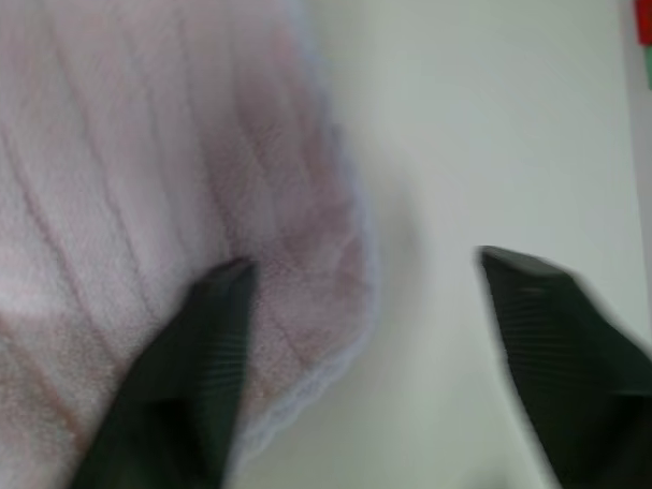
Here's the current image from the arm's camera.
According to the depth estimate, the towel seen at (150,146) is 9.0 centimeters from the camera.
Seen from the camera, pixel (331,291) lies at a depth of 12.0 centimeters.
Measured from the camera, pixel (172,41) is 9.3 centimeters away.
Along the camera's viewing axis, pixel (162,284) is 8.8 centimeters out.
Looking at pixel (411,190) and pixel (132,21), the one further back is pixel (411,190).
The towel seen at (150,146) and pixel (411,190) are 9.2 centimeters apart.
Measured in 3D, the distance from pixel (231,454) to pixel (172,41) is 8.6 centimeters.
